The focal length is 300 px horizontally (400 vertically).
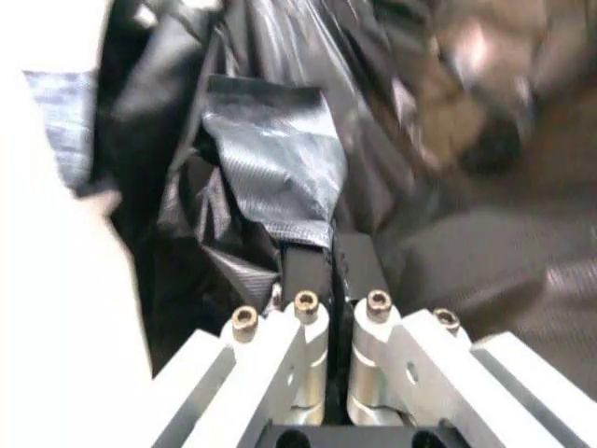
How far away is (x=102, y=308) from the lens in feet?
0.67

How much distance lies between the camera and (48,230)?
18.6 cm

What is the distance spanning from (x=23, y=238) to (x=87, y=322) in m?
0.05

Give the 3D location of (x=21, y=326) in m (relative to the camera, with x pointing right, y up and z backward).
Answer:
(-0.165, -0.044, -0.179)

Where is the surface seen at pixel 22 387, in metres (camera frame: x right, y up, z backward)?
(-0.165, -0.072, -0.179)

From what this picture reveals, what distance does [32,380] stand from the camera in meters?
0.18

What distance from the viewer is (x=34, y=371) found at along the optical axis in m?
0.18

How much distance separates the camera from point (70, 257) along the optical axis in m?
0.19

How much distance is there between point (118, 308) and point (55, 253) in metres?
0.05

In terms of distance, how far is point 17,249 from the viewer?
0.585 feet

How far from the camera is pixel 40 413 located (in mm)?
184

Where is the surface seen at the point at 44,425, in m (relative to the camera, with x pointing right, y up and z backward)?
(-0.157, -0.091, -0.185)

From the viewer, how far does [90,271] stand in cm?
20.0

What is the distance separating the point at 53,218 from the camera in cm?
18.8
